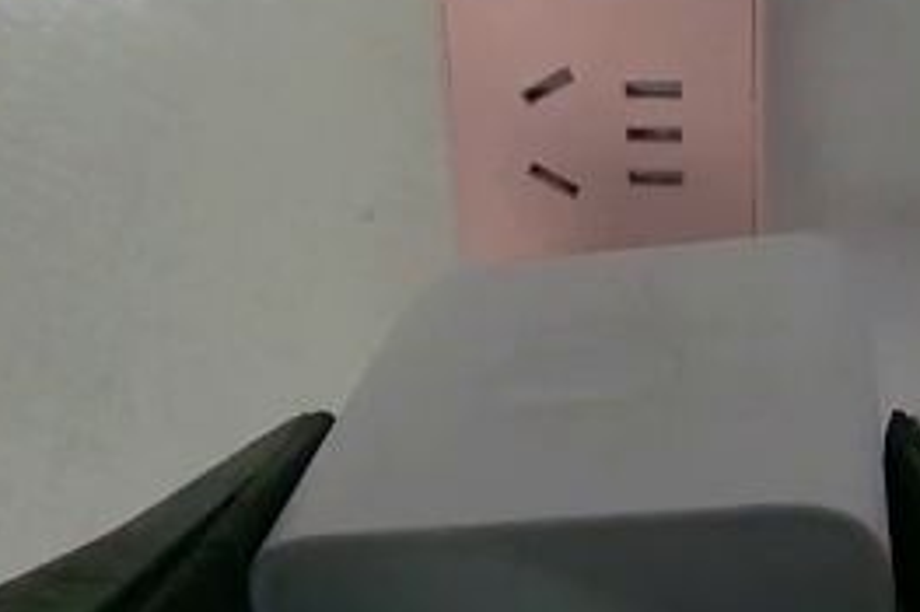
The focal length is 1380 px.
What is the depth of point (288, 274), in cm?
22.9
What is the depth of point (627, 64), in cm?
18.4
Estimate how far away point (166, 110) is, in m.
0.215
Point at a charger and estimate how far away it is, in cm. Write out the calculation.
Pixel: (575, 564)
Edge pixels: (257, 561), (881, 515)
Apparent size = √((881 - 257)² + (561 - 515)²) = 626 px
Actual size ≈ 5.0 cm
Distance from the camera = focal length × actual size / apparent size = 1380 × 5.0 / 626 = 11.0 cm
